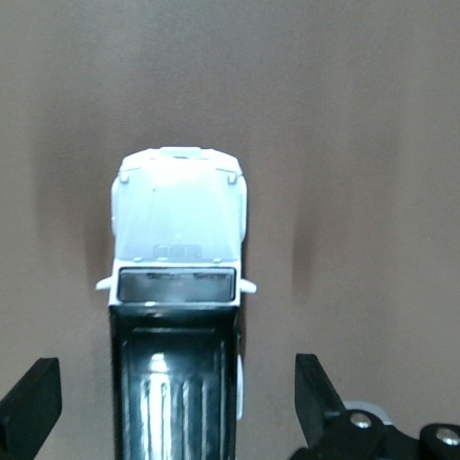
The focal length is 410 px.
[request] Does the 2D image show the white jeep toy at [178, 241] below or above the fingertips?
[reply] above
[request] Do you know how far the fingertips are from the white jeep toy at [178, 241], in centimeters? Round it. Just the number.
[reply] 6
